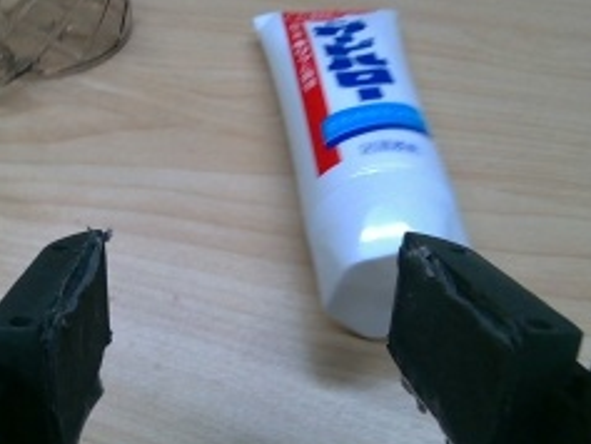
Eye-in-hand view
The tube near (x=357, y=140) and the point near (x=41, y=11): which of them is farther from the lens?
The point near (x=41, y=11)
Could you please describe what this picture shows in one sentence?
A white tube with red and blue markings lies on a light wood-grain surface between two dark gripper fingers, with part of a brownish see-through object at the upper left.
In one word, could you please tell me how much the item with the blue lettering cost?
Unknown
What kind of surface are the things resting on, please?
A light wood-grain surface
